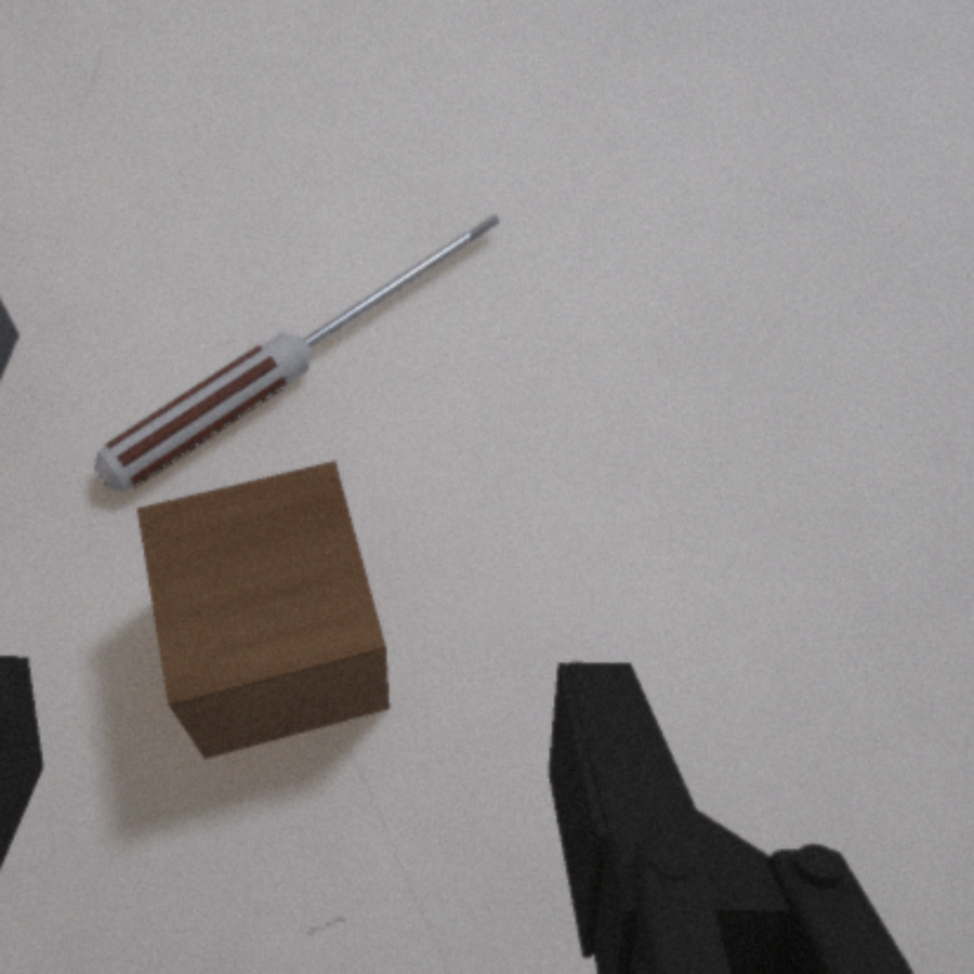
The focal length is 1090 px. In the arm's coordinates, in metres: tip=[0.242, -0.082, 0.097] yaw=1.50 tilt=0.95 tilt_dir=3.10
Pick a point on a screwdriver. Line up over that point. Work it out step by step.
Screwdriver: pixel (237, 387)
Spot straight below the gripper: (331, 825)
Offset right in the picture ≈ -0.026 m
Offset up in the picture ≈ 0.094 m
Picture right, in the arm's axes = (cos(yaw), sin(yaw)) = (cos(1.50), sin(1.50)) = (0.071, 0.997)
Picture up, in the arm's axes = (-sin(yaw), cos(yaw)) = (-0.997, 0.071)
Move = offset right * picture right + offset up * picture up = -0.026 * (0.071, 0.997) + 0.094 * (-0.997, 0.071) = (-0.096, -0.019) m
Goal = tip + move = (0.242, -0.082) + (-0.096, -0.019) = (0.146, -0.101) m
Distance to move = sqrt((-0.096)^2 + (-0.019)^2) = 0.098 m
Already lined up (within 0.02 m)? 0.098 >= 0.02, so no
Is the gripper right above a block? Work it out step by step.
Block: pixel (262, 609)
Spot straight below the gripper: (331, 825)
Offset right in the picture ≈ -0.012 m
Offset up in the picture ≈ 0.029 m
Picture right, in the arm's axes = (cos(yaw), sin(yaw)) = (cos(1.50), sin(1.50)) = (0.071, 0.997)
Picture up, in the arm's axes = (-sin(yaw), cos(yaw)) = (-0.997, 0.071)
Move = offset right * picture right + offset up * picture up = -0.012 * (0.071, 0.997) + 0.029 * (-0.997, 0.071) = (-0.030, -0.010) m
Goal = tip + move = (0.242, -0.082) + (-0.030, -0.010) = (0.212, -0.092) m
Distance to move = sqrt((-0.030)^2 + (-0.010)^2) = 0.032 m
Lined up (within 0.02 m)? 0.032 >= 0.02, so no
